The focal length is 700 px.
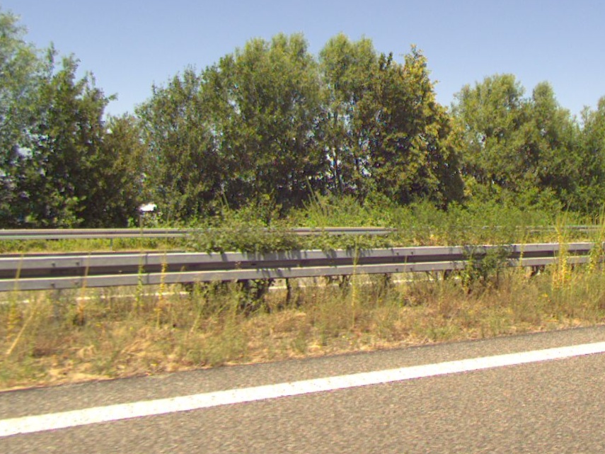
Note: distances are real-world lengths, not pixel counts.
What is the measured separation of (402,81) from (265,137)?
8.35 metres

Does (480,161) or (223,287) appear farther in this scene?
(480,161)

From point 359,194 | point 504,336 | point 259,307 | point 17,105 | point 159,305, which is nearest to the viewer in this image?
point 504,336

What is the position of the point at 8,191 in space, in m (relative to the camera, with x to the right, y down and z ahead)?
(-10.80, -1.28, 26.83)

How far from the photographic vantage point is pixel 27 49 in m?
26.2

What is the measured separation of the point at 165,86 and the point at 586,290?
2588cm

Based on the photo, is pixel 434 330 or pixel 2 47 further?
pixel 2 47

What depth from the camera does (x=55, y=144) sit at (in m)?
27.9

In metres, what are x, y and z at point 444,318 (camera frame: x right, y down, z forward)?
(1.55, 0.95, 7.53)

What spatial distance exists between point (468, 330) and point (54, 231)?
64.9ft

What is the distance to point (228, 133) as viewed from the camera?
3030 centimetres

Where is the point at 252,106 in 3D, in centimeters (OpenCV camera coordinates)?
(-209, -494, 2983)

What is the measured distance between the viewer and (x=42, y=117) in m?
26.9

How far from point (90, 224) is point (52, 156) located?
13.6 feet

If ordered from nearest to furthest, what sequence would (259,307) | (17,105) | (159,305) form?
(259,307) < (159,305) < (17,105)

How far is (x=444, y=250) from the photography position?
9.22m

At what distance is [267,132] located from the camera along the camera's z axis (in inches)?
1244

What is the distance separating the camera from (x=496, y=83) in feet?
131

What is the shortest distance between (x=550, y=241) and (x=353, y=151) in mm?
29471

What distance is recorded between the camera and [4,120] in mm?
26062

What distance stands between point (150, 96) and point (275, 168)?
6210 mm

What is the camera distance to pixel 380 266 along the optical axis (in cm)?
862

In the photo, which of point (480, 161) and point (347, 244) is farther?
point (480, 161)
